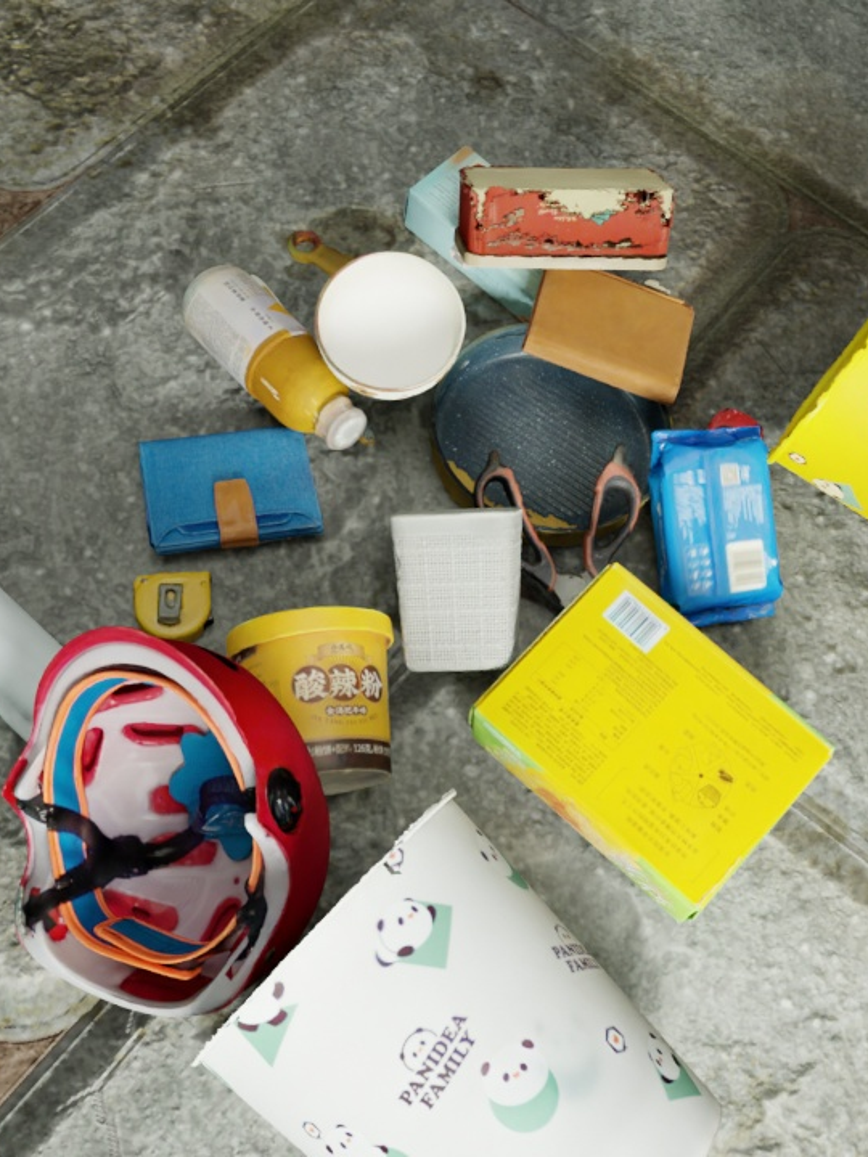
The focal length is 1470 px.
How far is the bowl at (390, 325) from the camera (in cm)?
113.3
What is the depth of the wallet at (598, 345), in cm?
120.5
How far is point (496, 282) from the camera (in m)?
1.247
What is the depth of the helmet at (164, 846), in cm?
93.9
